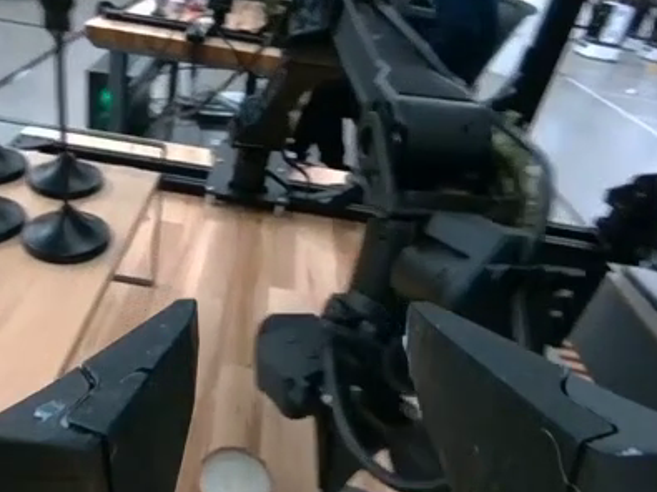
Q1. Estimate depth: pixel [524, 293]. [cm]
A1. 28.3 centimeters.

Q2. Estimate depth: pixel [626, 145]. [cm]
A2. 406.0 centimeters.

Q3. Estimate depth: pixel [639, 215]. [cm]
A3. 88.6 centimeters.

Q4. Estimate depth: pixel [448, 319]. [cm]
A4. 9.7 centimeters.

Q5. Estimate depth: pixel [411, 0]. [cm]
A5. 170.2 centimeters.

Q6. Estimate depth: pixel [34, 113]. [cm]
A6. 293.5 centimeters.

